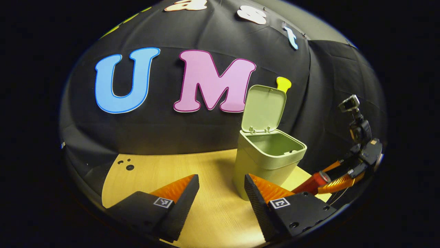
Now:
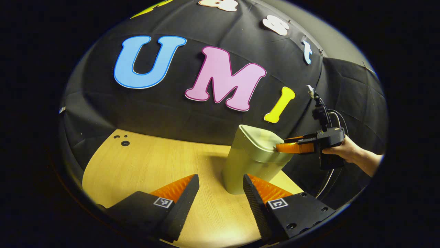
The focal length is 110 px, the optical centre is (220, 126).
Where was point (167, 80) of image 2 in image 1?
[152, 97]
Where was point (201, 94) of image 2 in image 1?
[191, 104]
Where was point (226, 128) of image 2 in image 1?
[227, 133]
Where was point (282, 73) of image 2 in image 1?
[273, 63]
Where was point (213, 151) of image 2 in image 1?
[219, 158]
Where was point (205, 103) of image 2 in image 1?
[198, 112]
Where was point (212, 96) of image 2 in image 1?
[204, 104]
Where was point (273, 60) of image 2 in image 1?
[259, 51]
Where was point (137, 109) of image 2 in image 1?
[131, 131]
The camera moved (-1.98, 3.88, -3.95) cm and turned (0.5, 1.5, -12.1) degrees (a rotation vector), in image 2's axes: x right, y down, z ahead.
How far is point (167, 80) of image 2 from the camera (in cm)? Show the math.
Match in image 1: (152, 97)
Lens distortion: too large to triangulate
Estimated depth ≈ 39.7 cm
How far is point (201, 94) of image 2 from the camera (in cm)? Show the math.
Match in image 1: (191, 104)
Lens distortion: too large to triangulate
Estimated depth ≈ 47.6 cm
